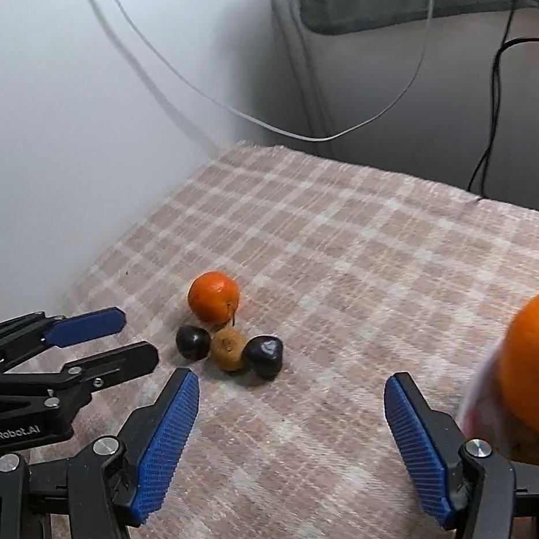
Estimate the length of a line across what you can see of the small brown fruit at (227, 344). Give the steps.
True size ≈ 2.9 cm
Edge pixels: (224, 370), (231, 326)
Size in pixels = √((231 − 224)² + (370 − 326)²) = 45 px
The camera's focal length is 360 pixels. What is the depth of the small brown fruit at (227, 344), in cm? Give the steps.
Distance from the camera = focal length × true size / size in pixels = 360 × 2.9 / 45 = 23.2 cm
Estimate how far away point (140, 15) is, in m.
0.289
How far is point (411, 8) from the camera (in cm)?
29.1
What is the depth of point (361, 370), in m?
0.205
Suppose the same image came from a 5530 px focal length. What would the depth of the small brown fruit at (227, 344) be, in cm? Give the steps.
Distance from the camera = focal length × true size / size in pixels = 5530 × 2.9 / 45 = 356.4 cm
